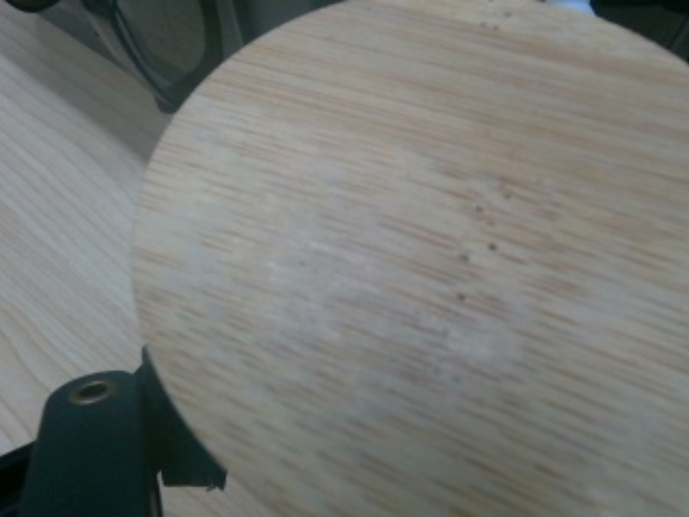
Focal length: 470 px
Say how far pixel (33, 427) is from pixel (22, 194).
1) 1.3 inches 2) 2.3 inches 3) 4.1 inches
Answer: 3) 4.1 inches
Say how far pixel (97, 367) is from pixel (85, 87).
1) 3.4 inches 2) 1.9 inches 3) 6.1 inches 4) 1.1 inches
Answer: 3) 6.1 inches
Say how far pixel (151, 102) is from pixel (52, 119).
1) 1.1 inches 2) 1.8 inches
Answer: 2) 1.8 inches
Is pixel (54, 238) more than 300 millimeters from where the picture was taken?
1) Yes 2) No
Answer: 2) No
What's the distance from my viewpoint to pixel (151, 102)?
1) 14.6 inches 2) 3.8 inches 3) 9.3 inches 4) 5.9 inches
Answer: 3) 9.3 inches
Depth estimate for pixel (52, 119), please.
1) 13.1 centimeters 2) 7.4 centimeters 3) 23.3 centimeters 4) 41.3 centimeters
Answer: 3) 23.3 centimeters
